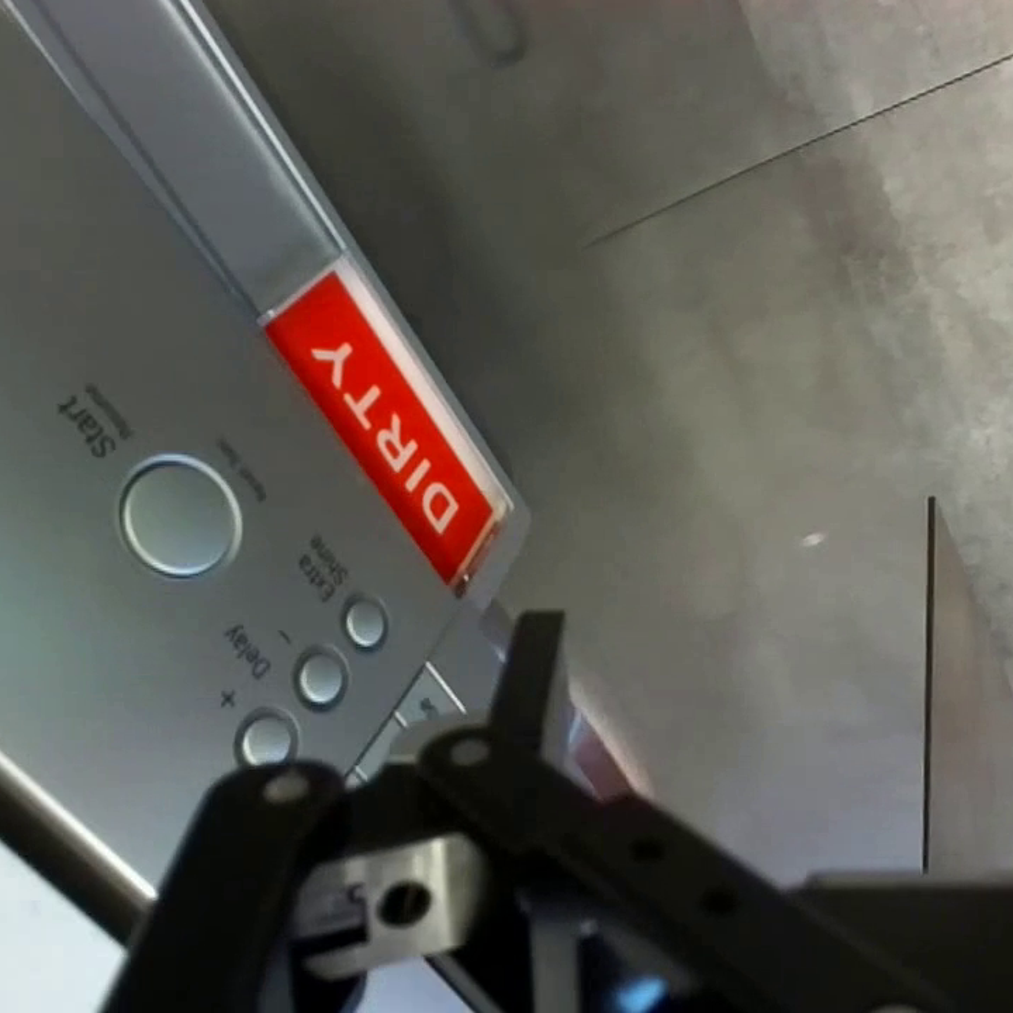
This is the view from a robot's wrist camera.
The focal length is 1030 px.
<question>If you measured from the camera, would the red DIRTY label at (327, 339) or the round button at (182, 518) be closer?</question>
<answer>The nearer to the camera, of the red DIRTY label at (327, 339) and the round button at (182, 518), is the round button.</answer>
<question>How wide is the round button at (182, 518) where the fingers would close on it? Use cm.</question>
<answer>The physical width of the round button at (182, 518) comes out to 2.0 centimeters.</answer>
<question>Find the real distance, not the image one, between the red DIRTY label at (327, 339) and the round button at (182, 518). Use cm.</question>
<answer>A string stretched from the red DIRTY label at (327, 339) to the round button at (182, 518) would measure 6.5 centimeters.</answer>
